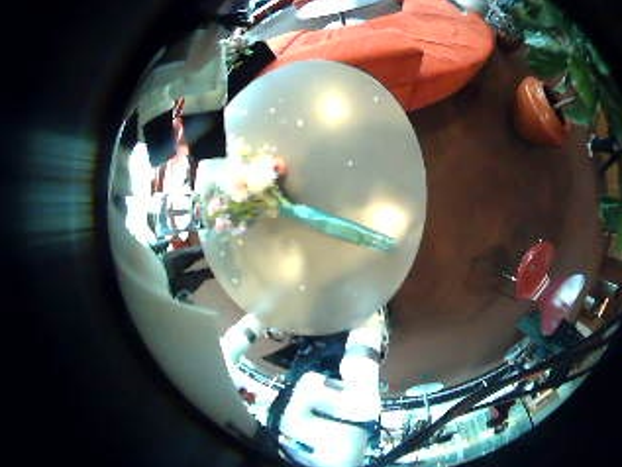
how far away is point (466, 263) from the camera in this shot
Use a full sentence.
Point (466, 263) lies at roughly 28.3in from the camera.
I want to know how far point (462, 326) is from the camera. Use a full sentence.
The distance between the lens and point (462, 326) is 32.1in.
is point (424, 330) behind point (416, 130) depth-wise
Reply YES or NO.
YES
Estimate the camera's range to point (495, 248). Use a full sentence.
As far as I can tell, point (495, 248) is 21.8in from the camera.
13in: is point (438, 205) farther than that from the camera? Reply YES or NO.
YES
